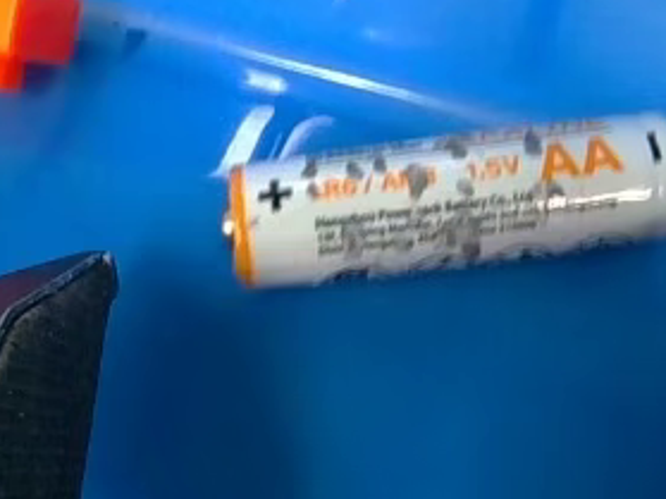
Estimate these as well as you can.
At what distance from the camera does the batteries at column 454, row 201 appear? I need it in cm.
~9.8 cm
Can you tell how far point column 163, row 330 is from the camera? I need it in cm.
~10.6 cm
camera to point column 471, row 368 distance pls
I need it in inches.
~4.0 in
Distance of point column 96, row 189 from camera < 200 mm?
yep
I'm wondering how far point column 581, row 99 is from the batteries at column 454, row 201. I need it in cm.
~2.1 cm
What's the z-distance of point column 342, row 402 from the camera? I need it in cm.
~10.2 cm
